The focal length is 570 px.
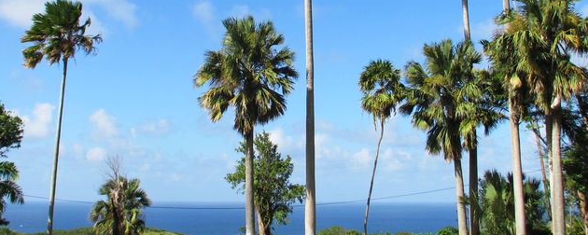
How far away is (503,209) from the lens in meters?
23.5

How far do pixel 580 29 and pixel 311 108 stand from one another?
10.3 m

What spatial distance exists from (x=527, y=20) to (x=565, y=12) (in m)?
1.21

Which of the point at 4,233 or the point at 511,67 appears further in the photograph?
the point at 4,233

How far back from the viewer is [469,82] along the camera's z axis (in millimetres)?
24422

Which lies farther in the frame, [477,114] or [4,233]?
[4,233]

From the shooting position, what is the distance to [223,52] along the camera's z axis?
23.4m

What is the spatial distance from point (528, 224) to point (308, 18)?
1274 cm

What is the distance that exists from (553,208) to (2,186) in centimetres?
2085

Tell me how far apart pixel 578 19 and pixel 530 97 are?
128 inches

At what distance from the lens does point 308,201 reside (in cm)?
2348

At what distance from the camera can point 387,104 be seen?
25196 mm

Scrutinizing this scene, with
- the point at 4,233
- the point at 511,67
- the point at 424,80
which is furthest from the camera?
the point at 4,233

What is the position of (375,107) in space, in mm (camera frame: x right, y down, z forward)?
(3578, -423, 25116)

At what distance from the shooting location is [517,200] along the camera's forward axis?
21532mm

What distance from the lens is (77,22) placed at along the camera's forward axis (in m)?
23.7

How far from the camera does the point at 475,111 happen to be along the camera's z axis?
23546 millimetres

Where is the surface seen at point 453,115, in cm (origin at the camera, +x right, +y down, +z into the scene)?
(677, -9, 2445)

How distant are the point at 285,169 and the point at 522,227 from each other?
58.5 feet

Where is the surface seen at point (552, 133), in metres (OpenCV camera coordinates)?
(9.40, 0.60, 20.98)

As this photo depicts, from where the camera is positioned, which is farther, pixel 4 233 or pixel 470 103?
pixel 4 233

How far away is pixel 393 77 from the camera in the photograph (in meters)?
25.3

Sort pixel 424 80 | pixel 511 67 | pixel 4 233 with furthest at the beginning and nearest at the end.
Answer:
pixel 4 233, pixel 424 80, pixel 511 67
